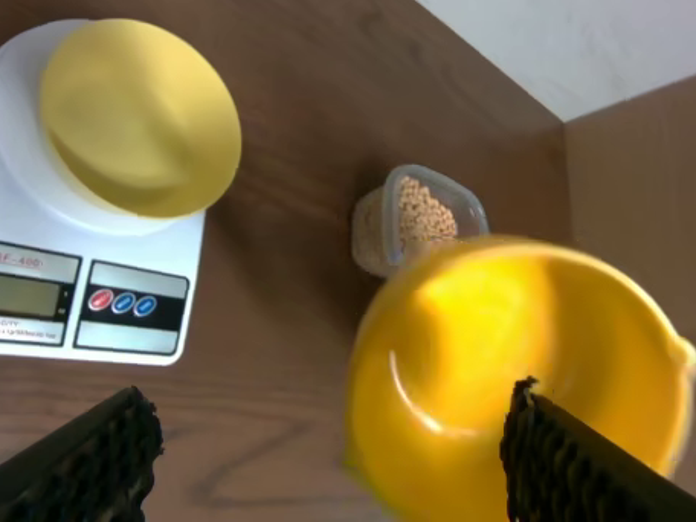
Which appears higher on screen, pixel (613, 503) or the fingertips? The fingertips.
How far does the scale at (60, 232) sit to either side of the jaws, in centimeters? 16.7cm to the left.
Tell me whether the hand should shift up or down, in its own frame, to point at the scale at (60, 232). Down.
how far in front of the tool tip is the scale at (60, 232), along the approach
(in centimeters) 20.1cm.
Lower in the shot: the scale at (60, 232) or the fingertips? The fingertips.
